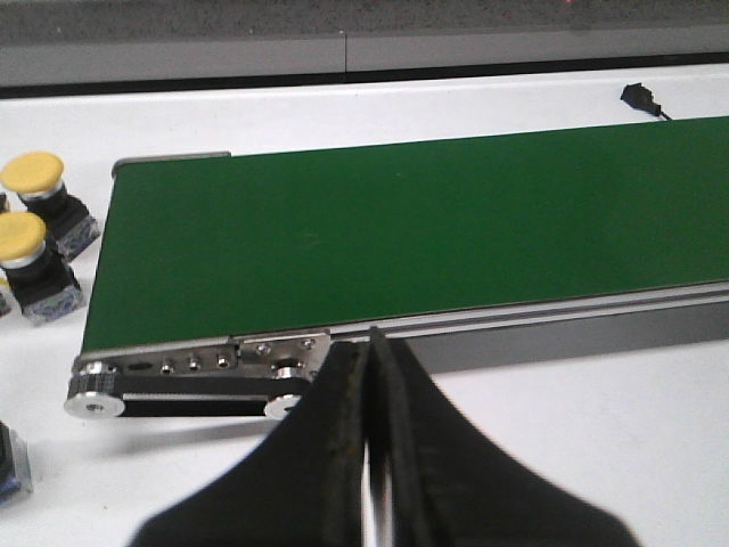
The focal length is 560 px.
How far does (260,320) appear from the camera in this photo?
306 mm

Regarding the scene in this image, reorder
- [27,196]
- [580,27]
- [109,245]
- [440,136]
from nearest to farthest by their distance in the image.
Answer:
[109,245] < [27,196] < [440,136] < [580,27]

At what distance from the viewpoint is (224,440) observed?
0.33 m

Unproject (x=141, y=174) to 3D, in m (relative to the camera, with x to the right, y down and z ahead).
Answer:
(-0.151, -0.049, 0.378)

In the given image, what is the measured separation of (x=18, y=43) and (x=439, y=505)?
0.59 metres

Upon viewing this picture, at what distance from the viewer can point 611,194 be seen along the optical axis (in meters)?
0.38

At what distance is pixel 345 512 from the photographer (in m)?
0.07

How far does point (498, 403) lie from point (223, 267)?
0.19 metres

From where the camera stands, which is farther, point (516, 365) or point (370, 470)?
point (516, 365)

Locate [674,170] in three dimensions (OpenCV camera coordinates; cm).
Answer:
(22.0, -5.5, 40.0)

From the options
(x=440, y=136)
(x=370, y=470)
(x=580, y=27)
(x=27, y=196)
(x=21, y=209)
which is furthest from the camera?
(x=580, y=27)

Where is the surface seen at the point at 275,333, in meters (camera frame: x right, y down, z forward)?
(-0.049, 0.046, 0.302)

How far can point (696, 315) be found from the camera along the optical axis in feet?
1.18

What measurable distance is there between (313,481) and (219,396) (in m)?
0.24

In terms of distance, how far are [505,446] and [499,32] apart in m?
0.40

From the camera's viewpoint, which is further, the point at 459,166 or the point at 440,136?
the point at 440,136

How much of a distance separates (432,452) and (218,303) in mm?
255

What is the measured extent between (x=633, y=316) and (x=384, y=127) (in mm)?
287

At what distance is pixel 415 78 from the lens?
59.3 centimetres

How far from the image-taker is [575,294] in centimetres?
32.7

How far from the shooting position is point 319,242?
13.59 inches

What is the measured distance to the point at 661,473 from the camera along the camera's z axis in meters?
0.33
